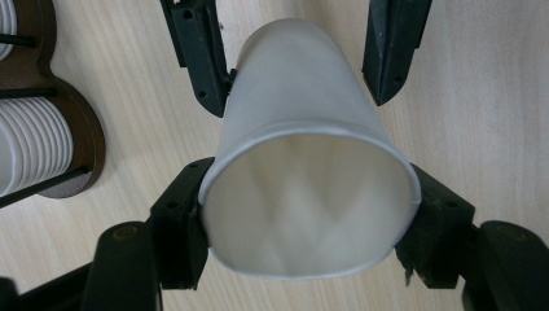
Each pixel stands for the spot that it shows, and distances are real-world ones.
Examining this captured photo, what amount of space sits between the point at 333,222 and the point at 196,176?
4.5 centimetres

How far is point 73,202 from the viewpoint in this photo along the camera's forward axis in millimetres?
260

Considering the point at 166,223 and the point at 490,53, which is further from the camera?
the point at 490,53

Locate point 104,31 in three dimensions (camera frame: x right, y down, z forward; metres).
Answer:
(-0.127, -0.092, 0.208)

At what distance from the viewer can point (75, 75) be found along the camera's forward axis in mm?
222

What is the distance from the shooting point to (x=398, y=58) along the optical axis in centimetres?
9.3

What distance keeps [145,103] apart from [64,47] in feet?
0.26

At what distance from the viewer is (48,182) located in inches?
7.82

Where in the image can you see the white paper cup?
[304,161]

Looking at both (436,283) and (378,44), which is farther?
(378,44)

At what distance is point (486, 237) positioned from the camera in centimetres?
6.1

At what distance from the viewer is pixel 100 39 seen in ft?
0.69

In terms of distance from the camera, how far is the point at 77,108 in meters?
0.22

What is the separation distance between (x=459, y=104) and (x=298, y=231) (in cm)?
14.9

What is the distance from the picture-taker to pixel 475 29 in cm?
16.3

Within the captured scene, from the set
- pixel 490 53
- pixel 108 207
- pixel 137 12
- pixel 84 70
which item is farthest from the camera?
pixel 108 207

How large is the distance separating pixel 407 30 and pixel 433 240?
0.06 metres

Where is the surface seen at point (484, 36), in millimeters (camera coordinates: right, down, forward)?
(123, -70, 163)
